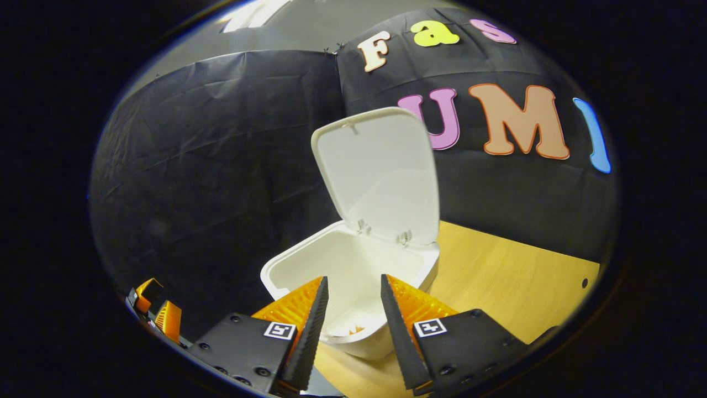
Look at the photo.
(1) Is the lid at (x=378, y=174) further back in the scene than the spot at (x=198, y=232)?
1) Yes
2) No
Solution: 2
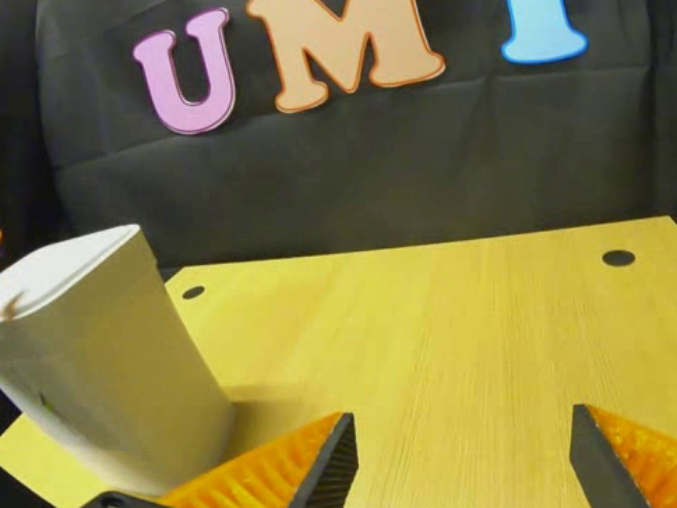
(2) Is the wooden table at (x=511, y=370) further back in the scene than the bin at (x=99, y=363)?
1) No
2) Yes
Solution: 2
